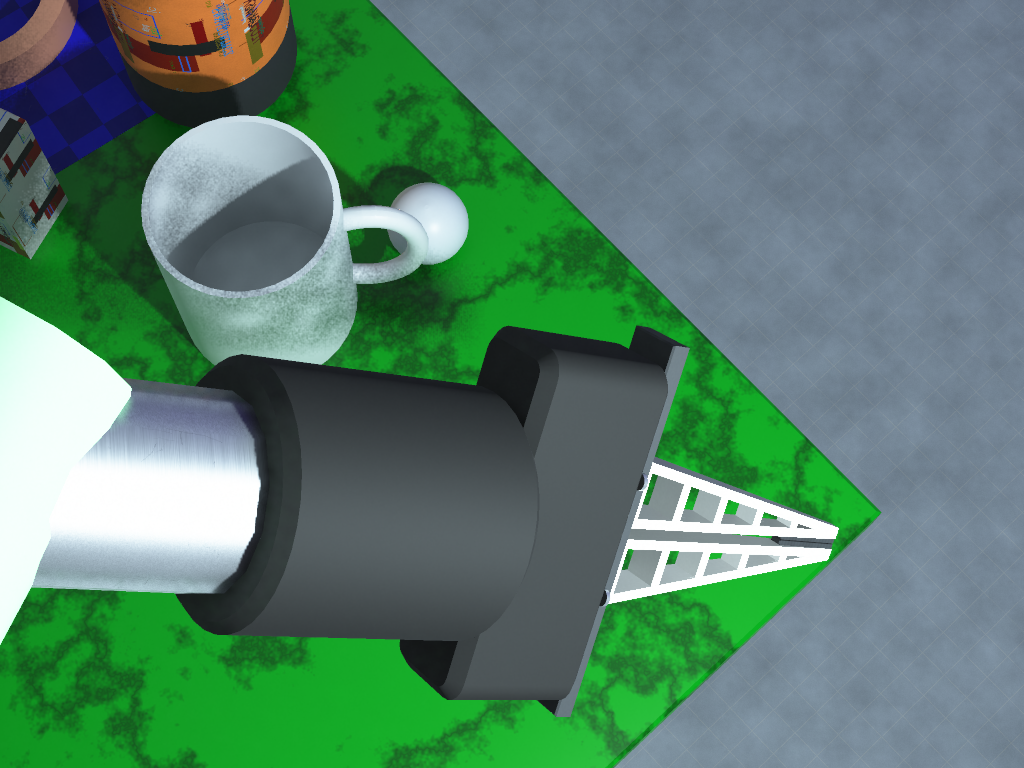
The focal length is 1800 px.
The z-distance from the camera to the surface at [327, 210] is 84.1 cm.
In camera coordinates, the mug near [258, 235] has a depth of 89.0 cm.
Of the surface at [965, 597] and the ball near [435, 219], the one nearer the lens is the ball near [435, 219].
The photo places the surface at [710, 213] at a depth of 184.7 cm.
The surface at [239, 703] appears at a camera distance of 82.2 cm.
The distance between the lens and the surface at [401, 419] is 42.5 cm.
